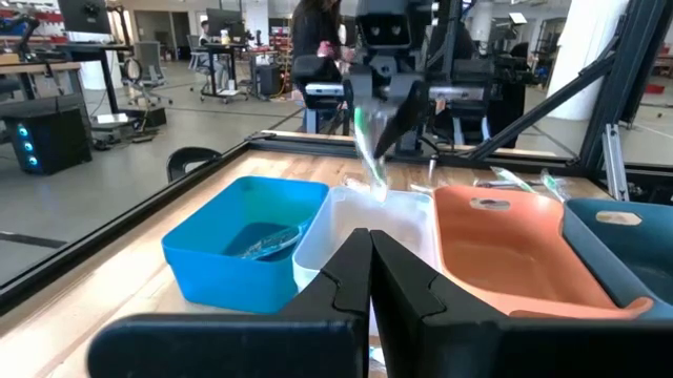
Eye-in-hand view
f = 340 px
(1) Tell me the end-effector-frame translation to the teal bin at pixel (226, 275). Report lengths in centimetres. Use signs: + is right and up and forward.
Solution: (-11.2, -11.8, 16.5)
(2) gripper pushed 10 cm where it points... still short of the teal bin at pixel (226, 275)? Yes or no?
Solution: Yes
